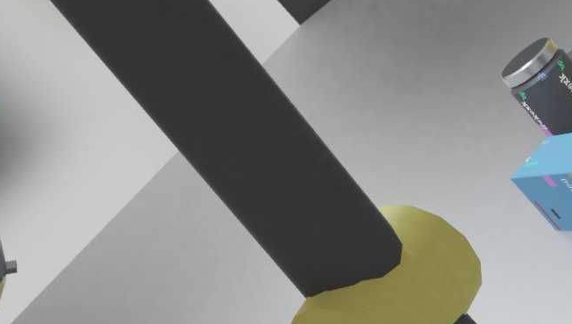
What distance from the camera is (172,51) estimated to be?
51.9 centimetres

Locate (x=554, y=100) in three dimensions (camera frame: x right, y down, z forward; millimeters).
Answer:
(268, -61, 975)

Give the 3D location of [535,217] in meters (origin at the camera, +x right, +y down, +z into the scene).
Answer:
(0.267, 0.059, 1.043)

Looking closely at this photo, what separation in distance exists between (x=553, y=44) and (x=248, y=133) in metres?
0.544

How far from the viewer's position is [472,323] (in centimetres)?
59.0

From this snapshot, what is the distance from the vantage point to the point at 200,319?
184.5cm

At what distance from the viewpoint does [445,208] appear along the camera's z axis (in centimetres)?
129.0

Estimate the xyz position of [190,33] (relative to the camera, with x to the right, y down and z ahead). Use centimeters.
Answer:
(-5.0, -6.8, 52.2)

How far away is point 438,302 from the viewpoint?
0.562 m

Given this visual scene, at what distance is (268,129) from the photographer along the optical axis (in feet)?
1.759

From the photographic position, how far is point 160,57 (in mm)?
519

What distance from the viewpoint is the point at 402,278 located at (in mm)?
557

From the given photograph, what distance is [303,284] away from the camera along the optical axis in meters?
0.567
